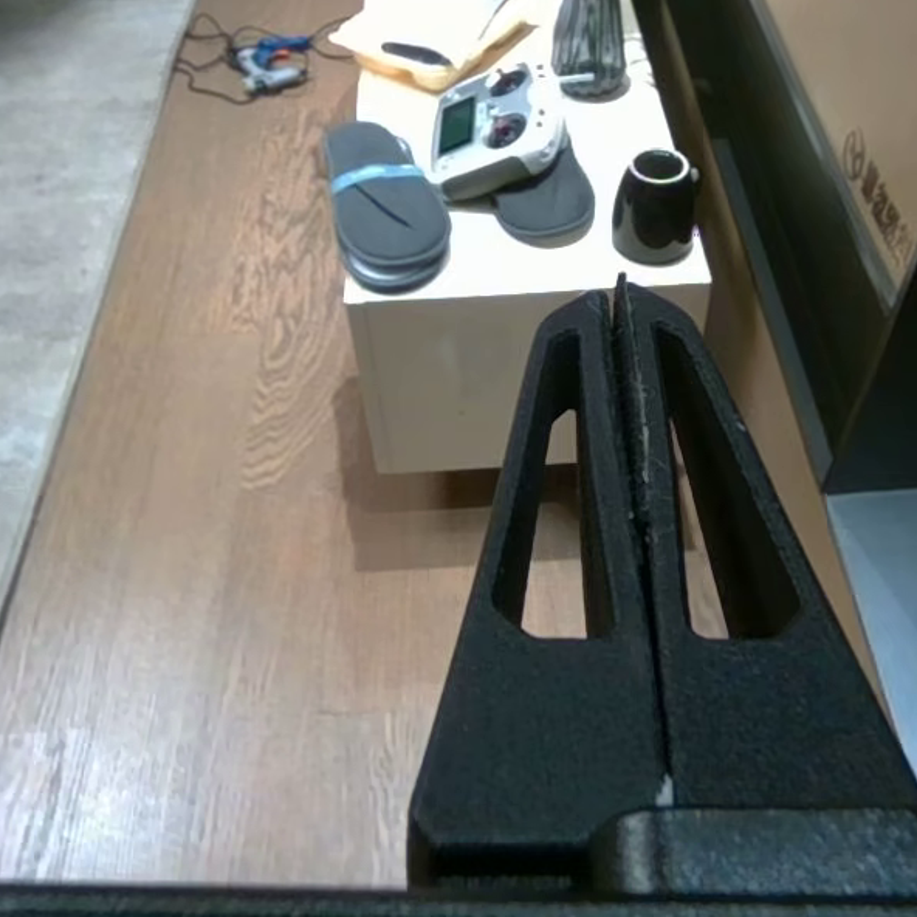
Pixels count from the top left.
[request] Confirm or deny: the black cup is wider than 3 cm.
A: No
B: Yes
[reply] B
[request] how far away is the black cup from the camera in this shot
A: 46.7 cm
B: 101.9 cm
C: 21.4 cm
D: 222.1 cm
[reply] B
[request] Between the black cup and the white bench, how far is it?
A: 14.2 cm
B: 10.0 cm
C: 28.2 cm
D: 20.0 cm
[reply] C
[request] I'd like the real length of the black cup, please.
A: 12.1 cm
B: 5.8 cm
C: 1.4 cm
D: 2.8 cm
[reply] A
